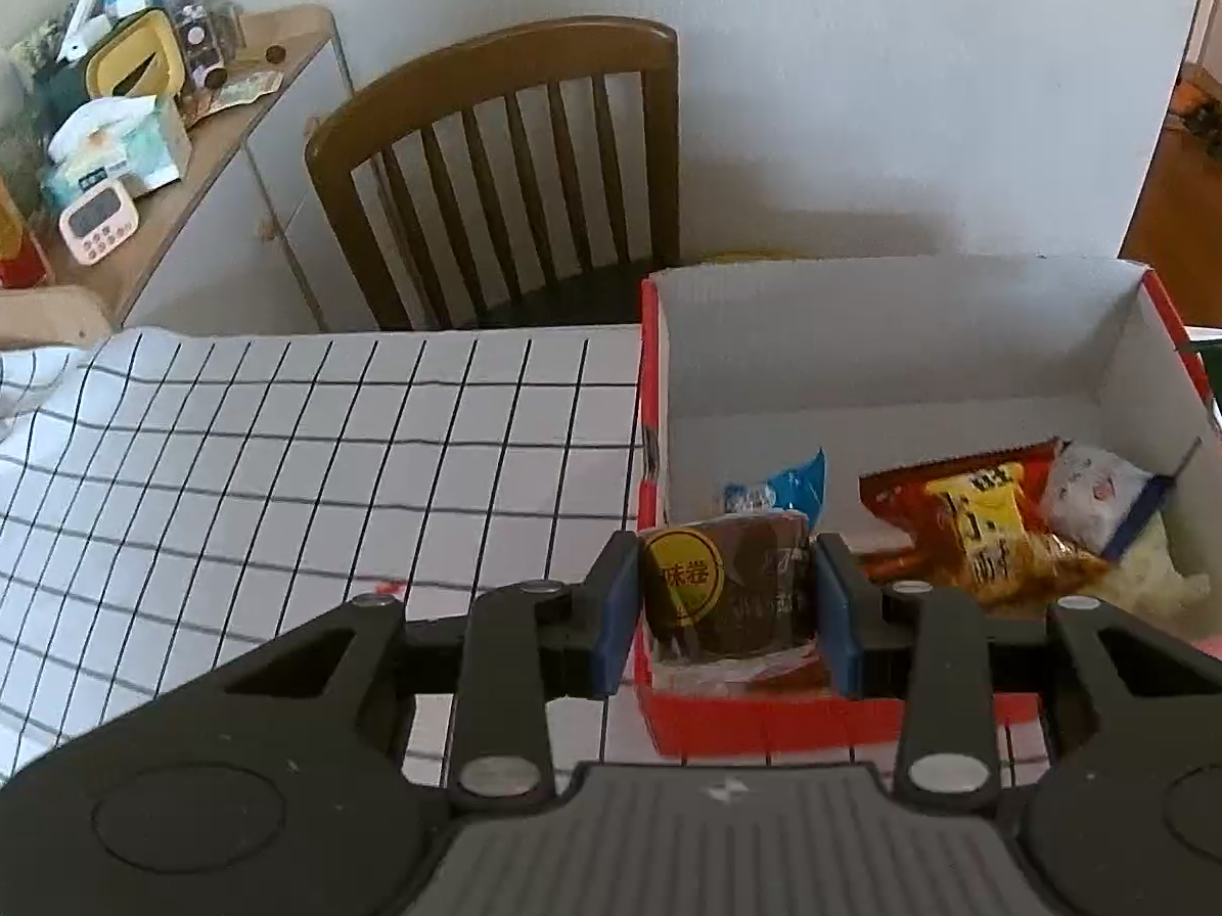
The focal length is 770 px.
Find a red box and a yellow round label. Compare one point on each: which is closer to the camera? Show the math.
Red box: at (783, 720), depth ≈ 26.1 cm
Yellow round label: at (686, 575), depth ≈ 13.5 cm
Compare the depths: 13.5 < 26.1
Answer: yellow round label
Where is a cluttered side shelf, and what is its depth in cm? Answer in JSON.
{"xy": [120, 147], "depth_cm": 57.1}
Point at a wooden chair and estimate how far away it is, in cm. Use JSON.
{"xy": [518, 168], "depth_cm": 91.8}
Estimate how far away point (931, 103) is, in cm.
108.7
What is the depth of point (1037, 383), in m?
0.45
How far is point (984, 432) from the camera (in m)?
0.44
